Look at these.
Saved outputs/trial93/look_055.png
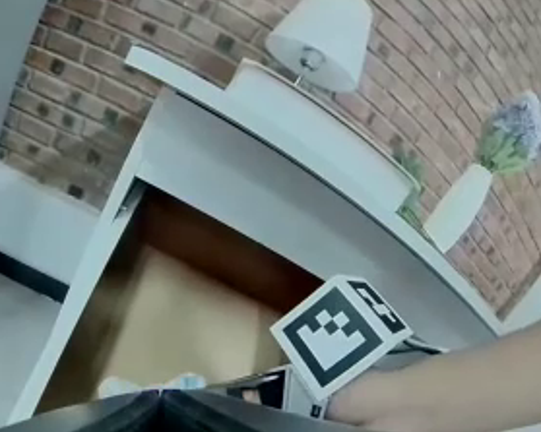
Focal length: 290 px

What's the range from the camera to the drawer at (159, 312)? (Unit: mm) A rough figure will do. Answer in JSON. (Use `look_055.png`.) {"value_mm": 319}
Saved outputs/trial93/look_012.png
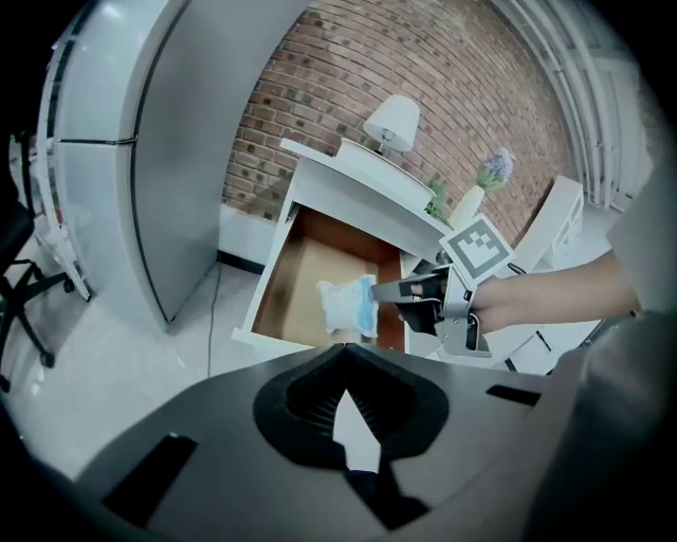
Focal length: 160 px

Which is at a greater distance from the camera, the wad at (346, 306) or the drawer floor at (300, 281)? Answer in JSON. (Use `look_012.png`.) {"value": "drawer floor"}
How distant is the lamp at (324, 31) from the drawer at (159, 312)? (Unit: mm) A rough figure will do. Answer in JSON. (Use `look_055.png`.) {"value_mm": 585}
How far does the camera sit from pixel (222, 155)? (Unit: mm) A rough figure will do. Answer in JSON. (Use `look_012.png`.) {"value_mm": 489}
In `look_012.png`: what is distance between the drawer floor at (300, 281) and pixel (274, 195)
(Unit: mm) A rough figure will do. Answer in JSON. {"value_mm": 604}
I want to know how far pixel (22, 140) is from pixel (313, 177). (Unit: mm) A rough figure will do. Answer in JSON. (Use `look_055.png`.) {"value_mm": 790}
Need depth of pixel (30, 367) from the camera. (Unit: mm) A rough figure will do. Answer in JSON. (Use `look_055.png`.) {"value_mm": 497}
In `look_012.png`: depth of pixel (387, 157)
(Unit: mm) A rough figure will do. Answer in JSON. {"value_mm": 678}
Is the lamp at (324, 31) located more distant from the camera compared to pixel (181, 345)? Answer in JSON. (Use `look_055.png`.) {"value": true}
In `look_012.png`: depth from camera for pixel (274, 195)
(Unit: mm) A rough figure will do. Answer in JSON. {"value_mm": 739}
